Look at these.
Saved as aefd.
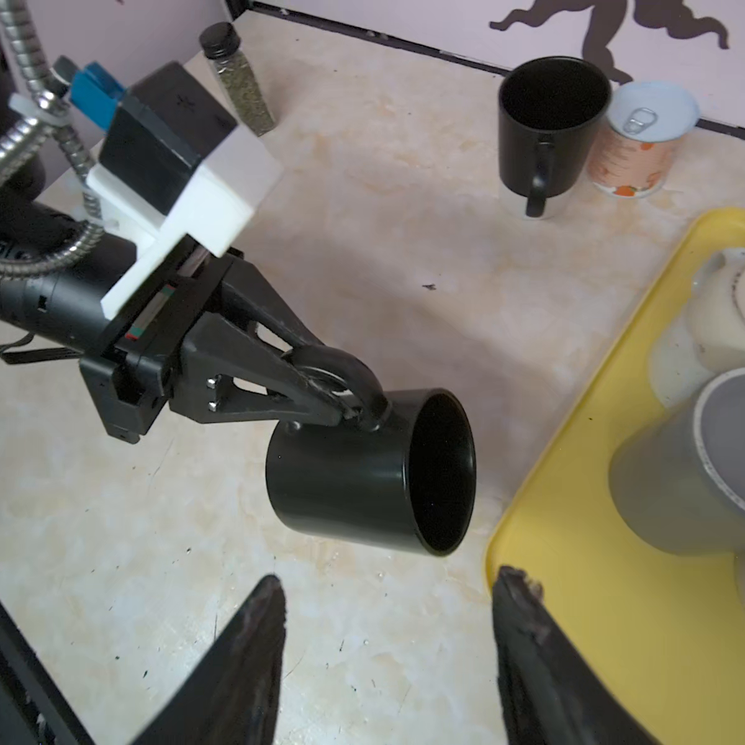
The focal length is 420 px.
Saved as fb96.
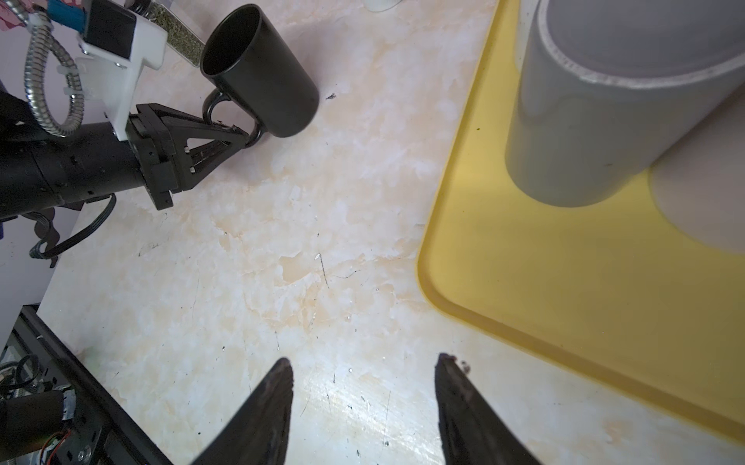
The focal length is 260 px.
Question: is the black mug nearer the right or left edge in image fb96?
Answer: left

